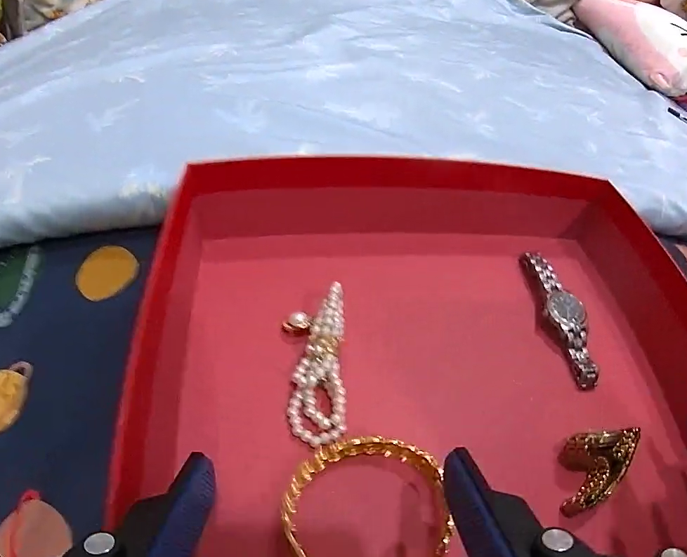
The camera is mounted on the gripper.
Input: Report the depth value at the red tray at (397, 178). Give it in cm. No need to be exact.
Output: approx. 21 cm
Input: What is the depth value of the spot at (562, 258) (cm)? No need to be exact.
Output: approx. 24 cm
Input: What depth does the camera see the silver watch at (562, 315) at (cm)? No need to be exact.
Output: approx. 19 cm
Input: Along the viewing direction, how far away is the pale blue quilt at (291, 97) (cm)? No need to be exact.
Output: approx. 29 cm
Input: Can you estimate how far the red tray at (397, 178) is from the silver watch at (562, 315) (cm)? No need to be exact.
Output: approx. 11 cm
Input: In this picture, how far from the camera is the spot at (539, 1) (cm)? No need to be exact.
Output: approx. 79 cm
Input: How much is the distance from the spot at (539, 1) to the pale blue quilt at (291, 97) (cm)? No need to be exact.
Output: approx. 89 cm
